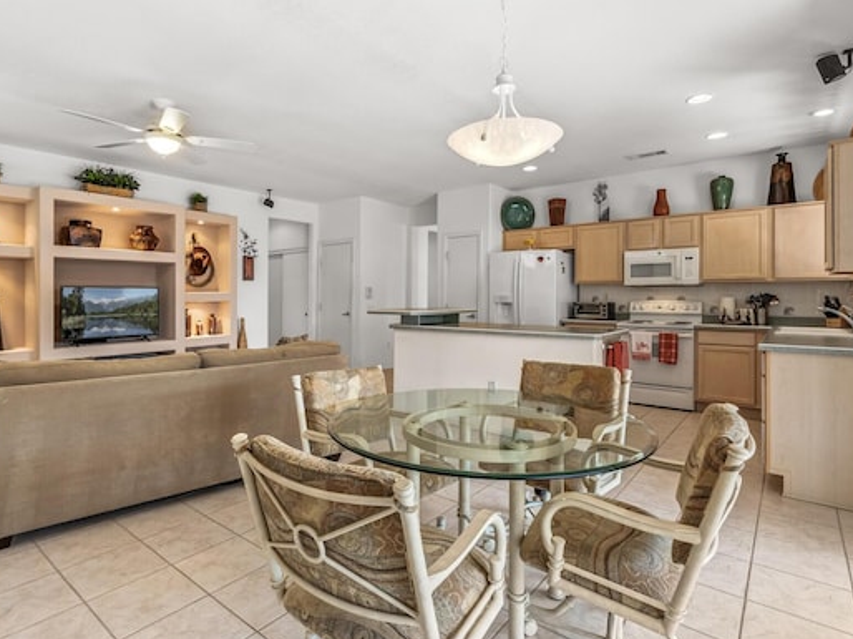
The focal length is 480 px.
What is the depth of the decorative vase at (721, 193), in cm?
504.3
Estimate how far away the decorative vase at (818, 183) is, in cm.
425.4
